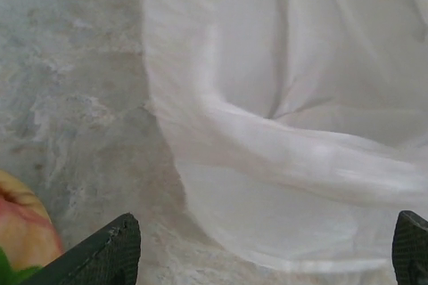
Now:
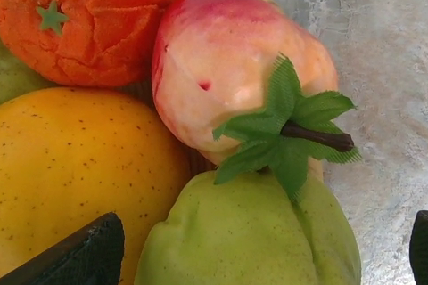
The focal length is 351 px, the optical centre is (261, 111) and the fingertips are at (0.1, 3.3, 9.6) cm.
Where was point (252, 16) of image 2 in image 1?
out of view
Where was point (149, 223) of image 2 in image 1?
out of view
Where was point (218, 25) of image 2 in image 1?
out of view
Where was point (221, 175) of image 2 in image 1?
out of view
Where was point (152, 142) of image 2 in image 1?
out of view
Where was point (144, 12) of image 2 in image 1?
out of view
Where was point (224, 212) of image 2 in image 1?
out of view
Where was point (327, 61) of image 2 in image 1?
[50, 241]
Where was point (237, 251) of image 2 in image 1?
out of view
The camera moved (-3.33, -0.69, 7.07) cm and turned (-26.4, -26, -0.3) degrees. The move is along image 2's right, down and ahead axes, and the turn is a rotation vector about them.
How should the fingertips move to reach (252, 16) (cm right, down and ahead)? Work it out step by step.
In image 1: out of view, so can't triangulate
Depth ≈ 10.3 cm
Right of the camera = (x − centre x) × depth / focal length = (252 − 261) × 10.3 / 351 = -0.3 cm
Down from the camera = (y − centre y) × depth / focal length = (16 − 111) × 10.3 / 351 = -2.8 cm
Offset = (right, down, depth) − fingertips = (-0.3, -2.8, 10.3) − (0.1, 3.3, 9.6) = (-0.4, -6.1, 0.7) cm
Would the fingertips close on that exact spot? no
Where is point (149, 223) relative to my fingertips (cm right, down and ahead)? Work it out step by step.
In image 1: out of view, so can't triangulate
Depth ≈ 11.0 cm
Right of the camera = (x − centre x) × depth / focal length = (149 − 261) × 11.0 / 351 = -3.5 cm
Down from the camera = (y − centre y) × depth / focal length = (223 − 111) × 11.0 / 351 = 3.5 cm
Offset = (right, down, depth) − fingertips = (-3.5, 3.5, 11.0) − (0.1, 3.3, 9.6) = (-3.6, 0.2, 1.4) cm
Would the fingertips close on that exact spot? maybe
